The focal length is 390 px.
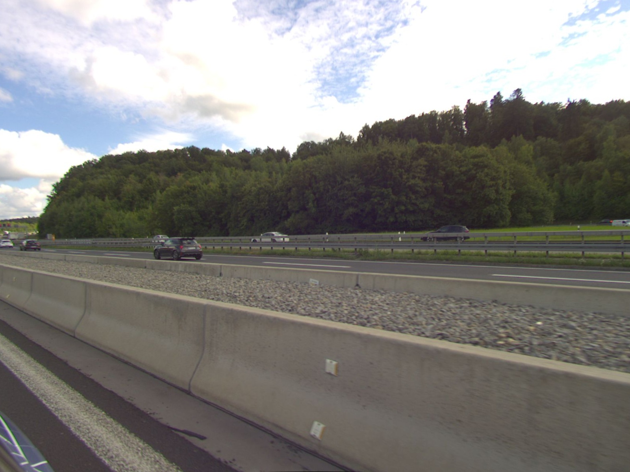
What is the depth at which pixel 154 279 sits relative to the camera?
8.13m

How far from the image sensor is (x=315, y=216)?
215ft

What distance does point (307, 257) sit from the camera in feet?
85.6

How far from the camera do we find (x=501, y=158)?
69.4 meters

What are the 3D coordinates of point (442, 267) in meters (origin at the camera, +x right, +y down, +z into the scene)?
(5.55, 1.33, 17.06)

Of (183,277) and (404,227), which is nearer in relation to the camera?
(183,277)

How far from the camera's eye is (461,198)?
62909 mm

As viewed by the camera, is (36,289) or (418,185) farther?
(418,185)

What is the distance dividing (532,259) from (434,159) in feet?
165

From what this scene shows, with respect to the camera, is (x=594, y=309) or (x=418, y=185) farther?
(x=418, y=185)

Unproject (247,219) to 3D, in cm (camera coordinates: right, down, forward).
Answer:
(-1317, -308, 7635)

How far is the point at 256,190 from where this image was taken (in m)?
75.3

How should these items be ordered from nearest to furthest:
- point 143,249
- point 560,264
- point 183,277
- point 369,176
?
1. point 183,277
2. point 560,264
3. point 143,249
4. point 369,176

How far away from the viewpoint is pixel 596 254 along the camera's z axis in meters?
17.0

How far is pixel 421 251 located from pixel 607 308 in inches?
736

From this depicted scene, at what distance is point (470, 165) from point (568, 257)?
50.2 meters

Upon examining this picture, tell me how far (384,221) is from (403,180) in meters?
6.96

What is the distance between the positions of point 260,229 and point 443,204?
3235cm

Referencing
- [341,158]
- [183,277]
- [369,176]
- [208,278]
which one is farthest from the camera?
[341,158]

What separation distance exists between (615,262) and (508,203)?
170 ft

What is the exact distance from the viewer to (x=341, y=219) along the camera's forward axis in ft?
218

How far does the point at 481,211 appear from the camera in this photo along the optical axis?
61970 millimetres

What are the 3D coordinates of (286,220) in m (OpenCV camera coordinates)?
(-5.35, -2.78, 74.72)
